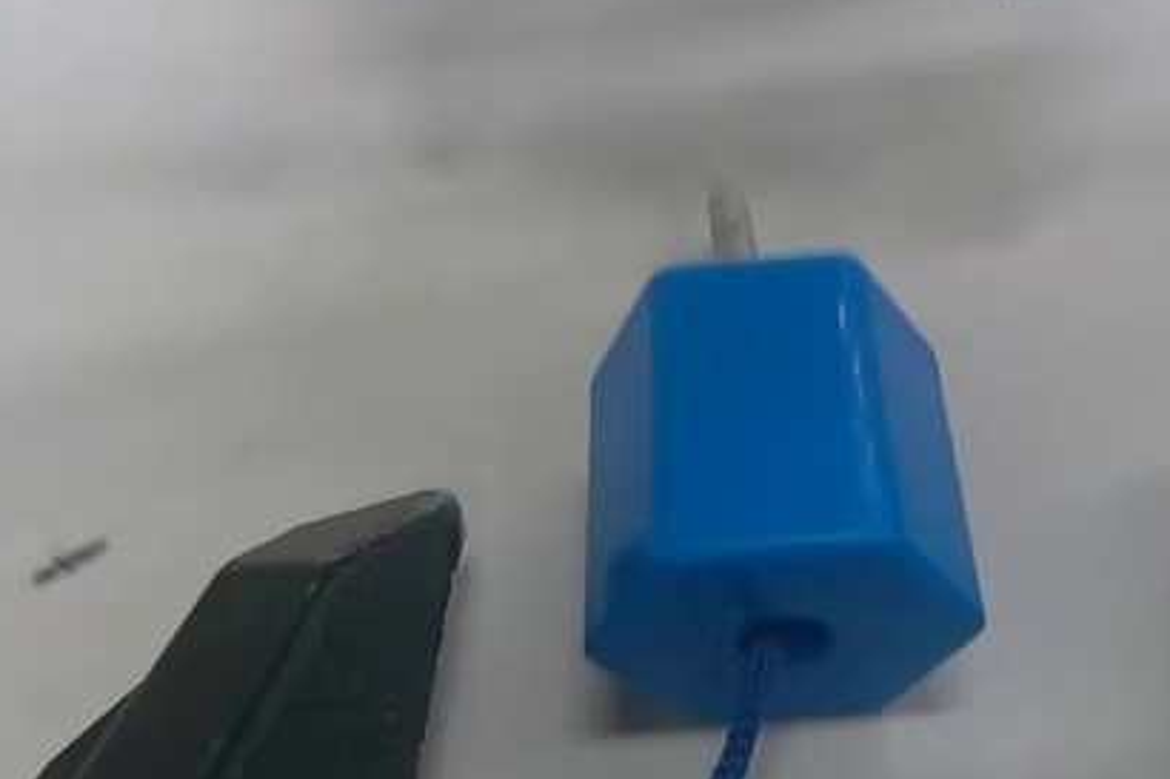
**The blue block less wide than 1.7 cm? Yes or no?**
No.

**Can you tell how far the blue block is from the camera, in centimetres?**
8.2 cm.

